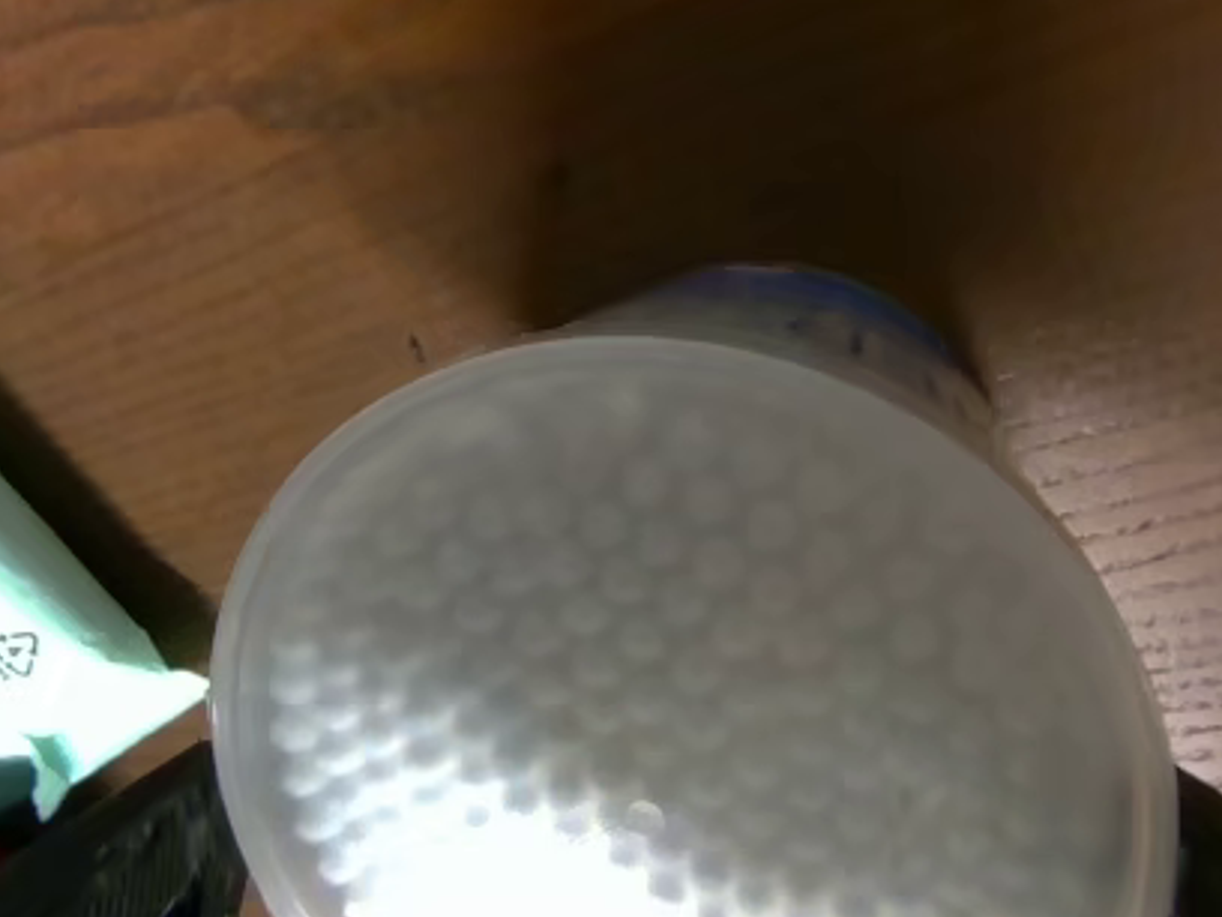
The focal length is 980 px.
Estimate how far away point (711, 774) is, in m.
0.077
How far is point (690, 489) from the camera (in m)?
0.074
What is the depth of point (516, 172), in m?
0.149
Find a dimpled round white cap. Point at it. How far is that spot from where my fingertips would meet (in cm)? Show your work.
Where the fingertips would meet: pixel (642, 829), depth ≈ 9.5 cm
Dimpled round white cap: pixel (690, 741), depth ≈ 7.7 cm
Forward = object depth - fingertip depth = 7.7 - 9.5 = -1.8 cm
Right of the fingertips ≈ 0.4 cm
Down from the fingertips ≈ -1.3 cm
Total distance = √(forward² + right² + down²) = √((-1.8)² + 0.4² + (-1.3)²) = 2.3 cm
